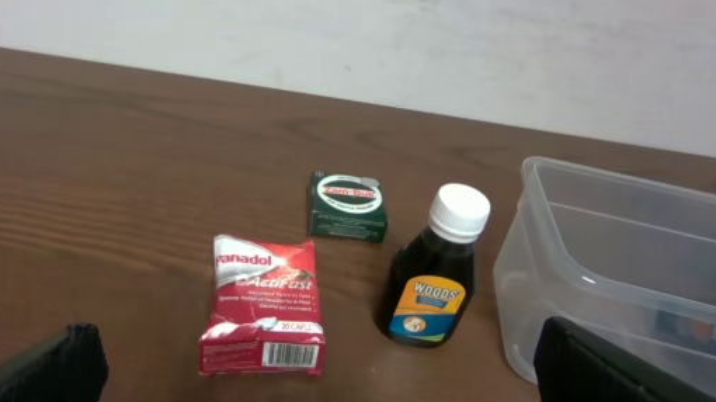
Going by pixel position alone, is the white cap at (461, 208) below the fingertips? No.
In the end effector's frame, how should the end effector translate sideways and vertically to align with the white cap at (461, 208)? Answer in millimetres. Right by 80 millimetres / down by 46 millimetres.
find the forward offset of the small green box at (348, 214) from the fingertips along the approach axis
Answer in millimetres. About 248 millimetres.
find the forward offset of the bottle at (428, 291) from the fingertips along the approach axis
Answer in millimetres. About 141 millimetres.
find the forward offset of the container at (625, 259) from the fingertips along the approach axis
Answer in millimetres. About 231 millimetres.
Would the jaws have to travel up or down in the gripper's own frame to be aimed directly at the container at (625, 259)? Down.
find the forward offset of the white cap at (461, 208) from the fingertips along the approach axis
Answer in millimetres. About 138 millimetres.
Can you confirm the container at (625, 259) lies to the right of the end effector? Yes.
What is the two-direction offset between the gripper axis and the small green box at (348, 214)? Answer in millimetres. Right by 31 millimetres / down by 113 millimetres.
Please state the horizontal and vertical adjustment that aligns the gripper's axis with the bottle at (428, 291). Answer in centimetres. Right by 7.0 centimetres / down by 10.3 centimetres.
